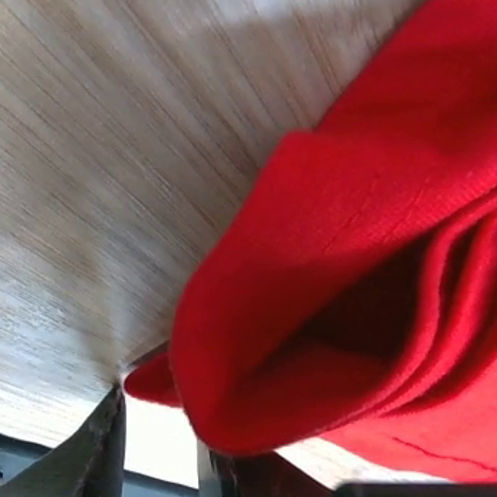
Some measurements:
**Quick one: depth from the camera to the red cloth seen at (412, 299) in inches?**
That's 3.8 inches.

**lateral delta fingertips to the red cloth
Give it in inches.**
It comes to 1.7 inches to the right.

